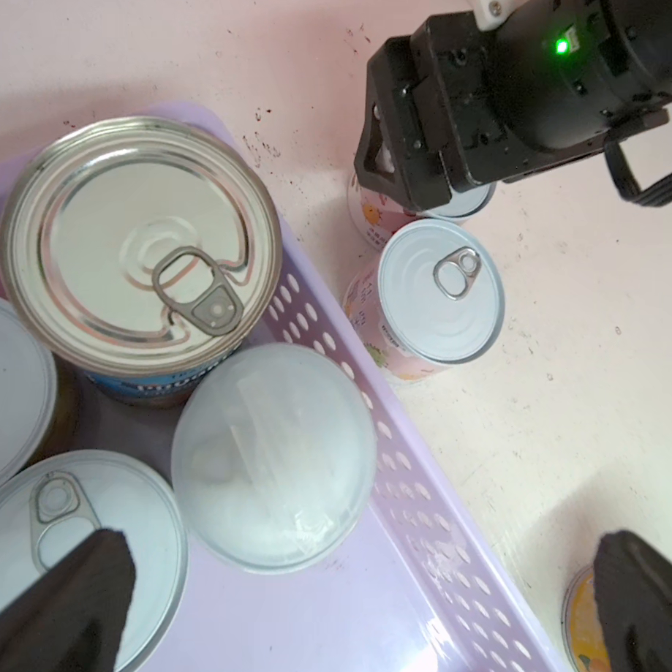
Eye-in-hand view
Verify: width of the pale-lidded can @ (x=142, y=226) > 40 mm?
Yes
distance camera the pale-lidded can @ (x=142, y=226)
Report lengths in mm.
164
